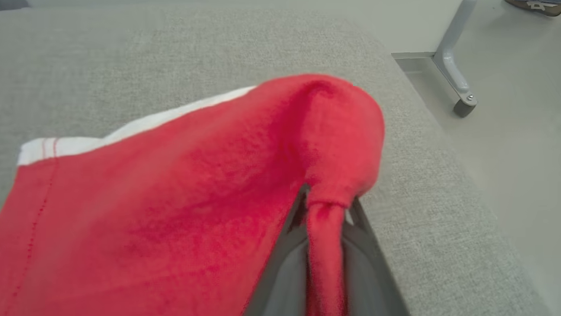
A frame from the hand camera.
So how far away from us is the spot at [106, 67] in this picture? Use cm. 22.6 centimeters.
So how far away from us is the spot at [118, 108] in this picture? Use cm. 20.3 centimeters.
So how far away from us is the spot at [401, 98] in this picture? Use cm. 24.9 centimeters.
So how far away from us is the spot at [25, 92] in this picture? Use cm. 20.4 centimeters.
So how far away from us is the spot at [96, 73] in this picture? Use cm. 22.2 centimeters.
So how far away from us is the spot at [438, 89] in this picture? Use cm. 80.8 centimeters.
